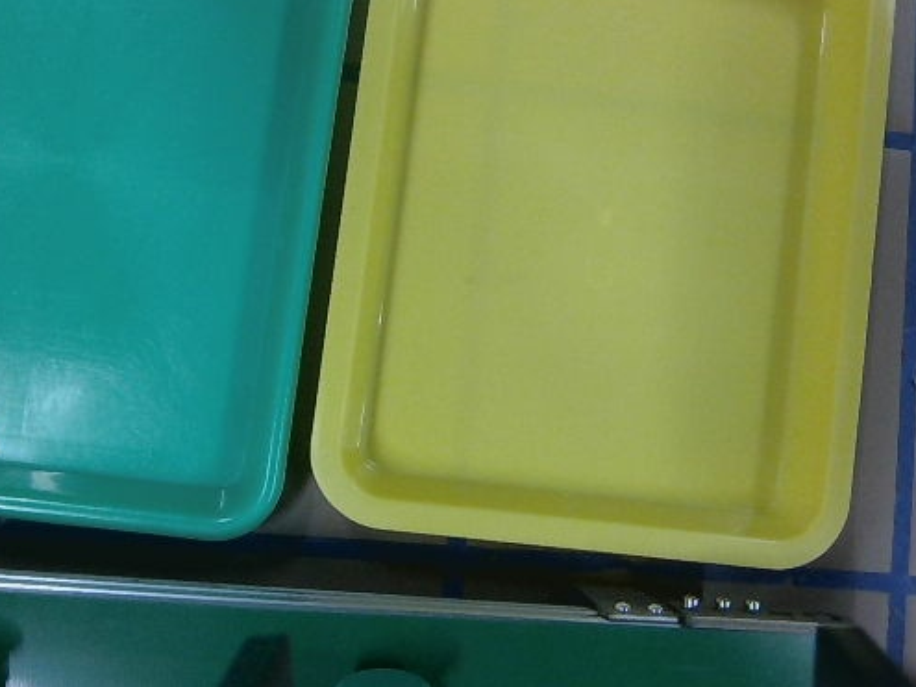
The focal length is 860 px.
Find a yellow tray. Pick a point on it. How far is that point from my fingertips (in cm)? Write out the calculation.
Where the fingertips would meet: pixel (546, 649), depth ≈ 16.0 cm
Yellow tray: pixel (596, 328), depth ≈ 44.1 cm
Forward = object depth - fingertip depth = 44.1 - 16.0 = 28.1 cm
Right of the fingertips ≈ 4.7 cm
Down from the fingertips ≈ -6.3 cm
Distance = sqrt(forward^2 + right^2 + down^2) = sqrt(28.1^2 + 4.7^2 + (-6.3)^2) = 29.2 cm
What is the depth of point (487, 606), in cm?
37.2
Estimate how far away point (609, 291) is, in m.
0.44
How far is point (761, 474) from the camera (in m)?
0.45
